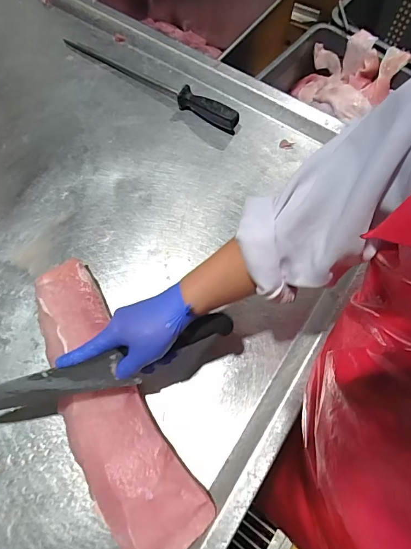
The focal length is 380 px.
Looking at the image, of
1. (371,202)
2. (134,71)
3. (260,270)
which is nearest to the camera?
(371,202)

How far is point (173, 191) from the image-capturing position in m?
0.662

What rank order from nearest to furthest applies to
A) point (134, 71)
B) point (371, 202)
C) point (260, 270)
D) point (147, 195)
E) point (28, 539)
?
point (371, 202) → point (260, 270) → point (28, 539) → point (147, 195) → point (134, 71)

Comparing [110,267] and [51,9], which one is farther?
[51,9]

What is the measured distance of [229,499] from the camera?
48.2 cm

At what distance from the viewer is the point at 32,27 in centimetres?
77.2

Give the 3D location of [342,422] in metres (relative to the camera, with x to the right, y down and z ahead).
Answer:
(0.122, 0.131, 0.345)

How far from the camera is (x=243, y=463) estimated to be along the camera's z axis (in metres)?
0.500

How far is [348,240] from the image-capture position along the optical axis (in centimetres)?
34.9

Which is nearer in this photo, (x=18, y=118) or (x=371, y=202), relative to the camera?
(x=371, y=202)

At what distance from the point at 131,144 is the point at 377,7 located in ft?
3.125

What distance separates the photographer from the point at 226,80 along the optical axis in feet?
2.337

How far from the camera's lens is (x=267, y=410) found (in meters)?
0.521

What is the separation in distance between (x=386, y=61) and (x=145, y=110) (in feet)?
2.042

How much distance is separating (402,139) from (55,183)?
21.88 inches

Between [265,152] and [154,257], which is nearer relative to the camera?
[154,257]

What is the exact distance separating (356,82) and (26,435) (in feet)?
3.406

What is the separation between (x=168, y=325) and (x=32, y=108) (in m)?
0.558

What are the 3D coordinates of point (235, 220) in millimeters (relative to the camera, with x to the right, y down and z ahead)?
(51, -93, 643)

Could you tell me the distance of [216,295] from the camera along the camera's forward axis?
0.413 m

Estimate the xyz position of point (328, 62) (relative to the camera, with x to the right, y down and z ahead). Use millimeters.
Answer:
(332, -573, 1003)

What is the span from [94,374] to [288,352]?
0.275 meters

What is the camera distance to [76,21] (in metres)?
0.771
